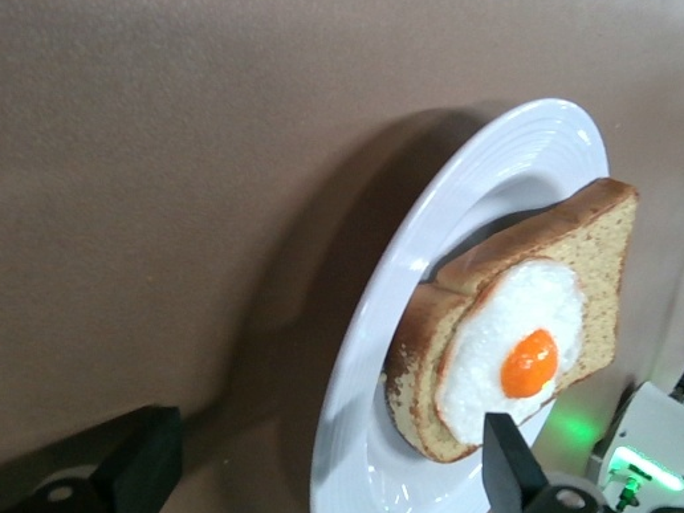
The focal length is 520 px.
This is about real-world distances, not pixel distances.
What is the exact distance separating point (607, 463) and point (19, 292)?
715mm

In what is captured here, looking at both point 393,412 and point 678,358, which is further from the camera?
point 678,358

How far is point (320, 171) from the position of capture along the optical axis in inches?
6.47

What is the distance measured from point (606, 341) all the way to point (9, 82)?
0.289 meters

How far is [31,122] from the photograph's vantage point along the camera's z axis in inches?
4.10

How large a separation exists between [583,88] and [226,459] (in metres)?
0.269

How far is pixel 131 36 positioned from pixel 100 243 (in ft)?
0.154

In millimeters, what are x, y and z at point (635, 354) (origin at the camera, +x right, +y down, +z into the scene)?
(373, 125, 636)

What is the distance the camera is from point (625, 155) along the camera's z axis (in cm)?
37.4

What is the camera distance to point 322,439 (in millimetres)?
148

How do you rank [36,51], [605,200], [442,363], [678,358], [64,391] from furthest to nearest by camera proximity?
[678,358], [605,200], [442,363], [64,391], [36,51]

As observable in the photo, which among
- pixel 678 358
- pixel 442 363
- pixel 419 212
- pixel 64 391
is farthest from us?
pixel 678 358

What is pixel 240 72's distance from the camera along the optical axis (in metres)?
0.134

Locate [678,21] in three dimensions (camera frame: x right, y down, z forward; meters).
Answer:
(0.255, -0.178, 0.372)

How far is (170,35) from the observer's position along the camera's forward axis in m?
0.118

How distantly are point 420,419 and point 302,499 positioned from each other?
5.9 cm

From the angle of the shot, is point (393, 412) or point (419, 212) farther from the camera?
point (393, 412)

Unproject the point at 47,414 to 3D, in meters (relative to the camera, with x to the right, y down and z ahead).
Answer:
(-0.070, 0.038, 0.126)

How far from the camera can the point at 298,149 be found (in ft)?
0.509

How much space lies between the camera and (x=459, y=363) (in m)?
0.210

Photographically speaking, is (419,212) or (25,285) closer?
(25,285)

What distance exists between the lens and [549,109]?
18.5 cm
